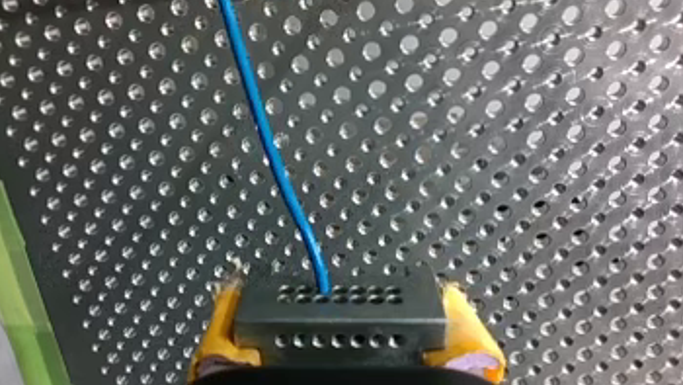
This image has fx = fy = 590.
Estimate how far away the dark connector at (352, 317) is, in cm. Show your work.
Physical size ≈ 4.1 cm
Edge pixels: (235, 316), (444, 318)
Apparent size = √((444 - 235)² + (318 - 316)²) = 209 px
Distance from the camera = focal length × physical size / apparent size = 590 × 4.1 / 209 = 11.6 cm
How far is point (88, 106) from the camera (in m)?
0.353
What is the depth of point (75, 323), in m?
0.422
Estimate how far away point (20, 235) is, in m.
0.399
